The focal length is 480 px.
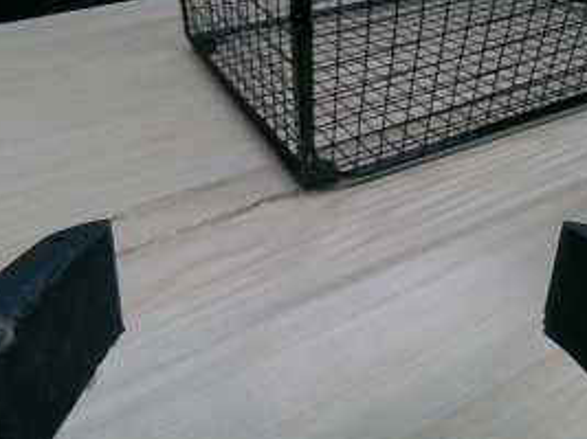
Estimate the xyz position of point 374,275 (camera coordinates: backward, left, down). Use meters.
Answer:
(-0.190, -0.032, 0.022)

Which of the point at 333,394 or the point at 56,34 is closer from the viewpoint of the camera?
the point at 333,394

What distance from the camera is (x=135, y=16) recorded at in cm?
41.5

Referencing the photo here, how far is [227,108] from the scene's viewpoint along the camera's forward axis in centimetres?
29.1

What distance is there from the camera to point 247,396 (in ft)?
0.51

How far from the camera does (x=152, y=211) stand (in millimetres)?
222

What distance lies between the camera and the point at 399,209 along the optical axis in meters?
0.22

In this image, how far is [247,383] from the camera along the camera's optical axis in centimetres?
15.7

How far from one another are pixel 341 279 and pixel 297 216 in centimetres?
4.2

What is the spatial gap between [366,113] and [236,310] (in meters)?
0.15

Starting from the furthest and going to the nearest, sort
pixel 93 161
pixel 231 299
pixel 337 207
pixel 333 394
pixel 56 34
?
pixel 56 34 → pixel 93 161 → pixel 337 207 → pixel 231 299 → pixel 333 394

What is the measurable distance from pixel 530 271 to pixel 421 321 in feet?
0.17

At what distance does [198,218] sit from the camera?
21.8cm

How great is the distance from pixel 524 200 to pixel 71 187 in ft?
0.71

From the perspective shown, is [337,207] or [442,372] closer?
[442,372]

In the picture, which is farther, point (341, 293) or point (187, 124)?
point (187, 124)

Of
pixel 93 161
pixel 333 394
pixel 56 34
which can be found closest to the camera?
pixel 333 394

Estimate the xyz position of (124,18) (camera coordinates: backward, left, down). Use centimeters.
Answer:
(-41.2, 14.8, -17.6)

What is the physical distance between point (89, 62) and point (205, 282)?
0.24 metres

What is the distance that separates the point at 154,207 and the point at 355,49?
0.667ft

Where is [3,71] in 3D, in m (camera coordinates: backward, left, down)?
(-0.339, 0.210, -0.107)

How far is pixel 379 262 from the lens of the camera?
7.70 inches

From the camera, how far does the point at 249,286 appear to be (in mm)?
187
